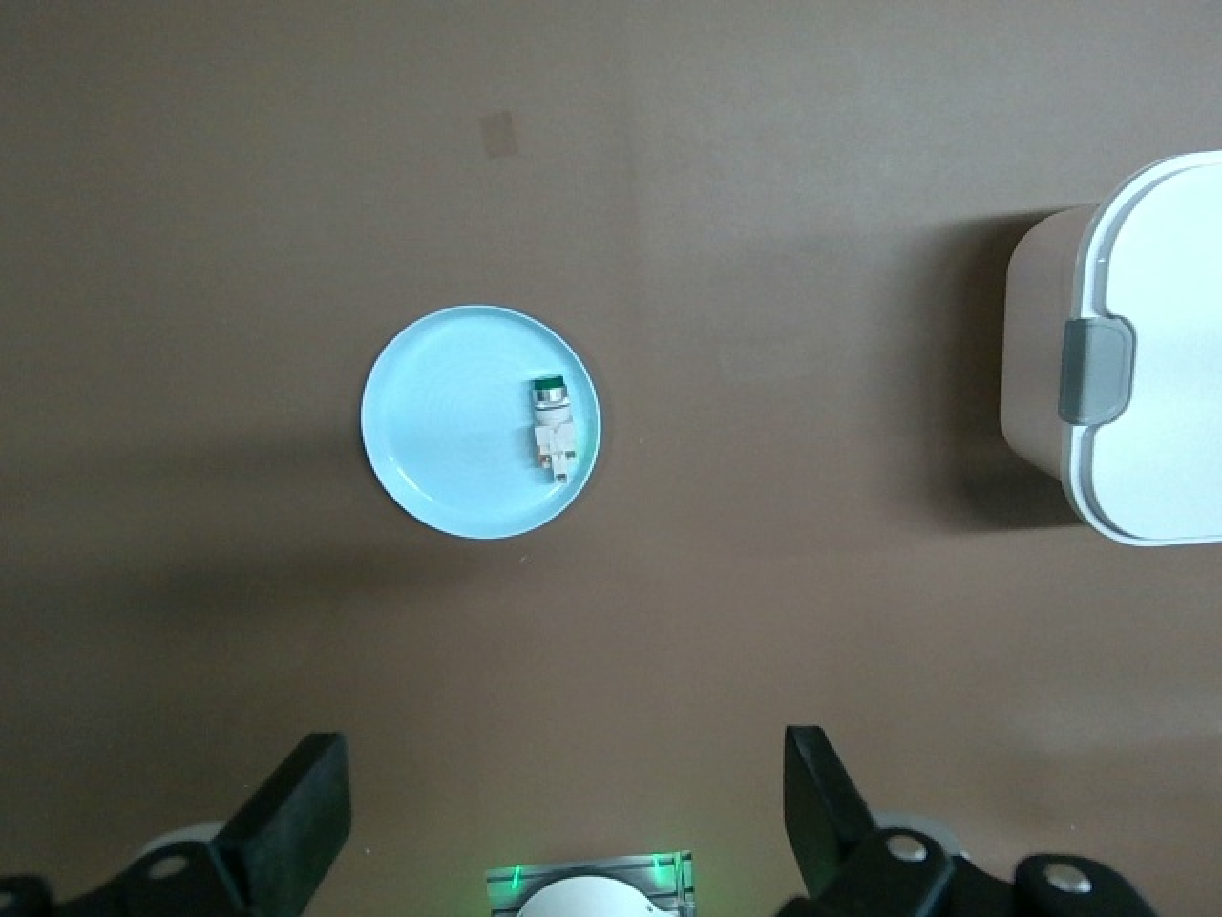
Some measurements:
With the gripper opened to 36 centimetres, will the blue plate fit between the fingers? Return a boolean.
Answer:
true
